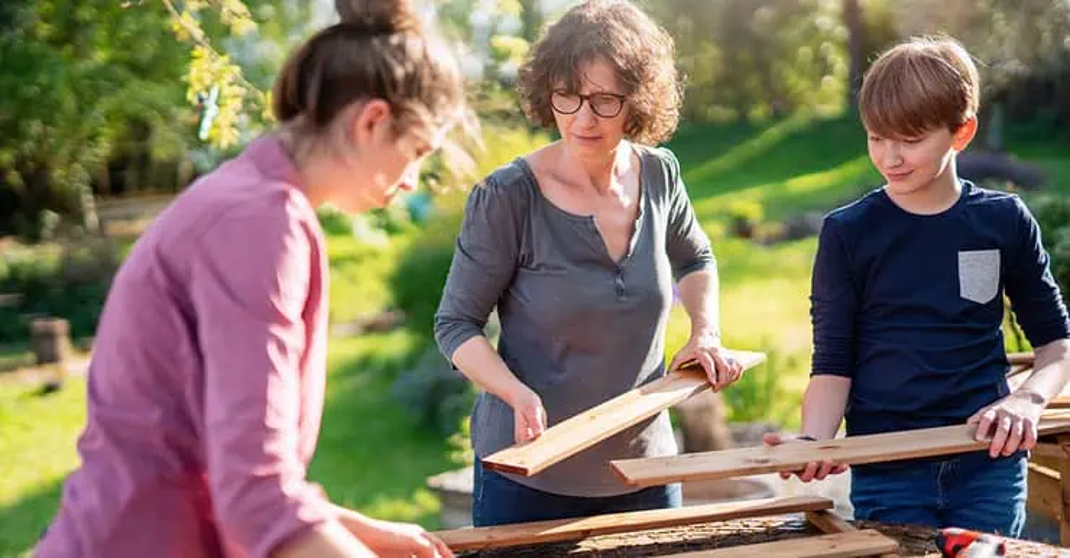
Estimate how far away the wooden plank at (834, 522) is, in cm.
264.5
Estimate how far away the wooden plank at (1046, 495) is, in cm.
368.6
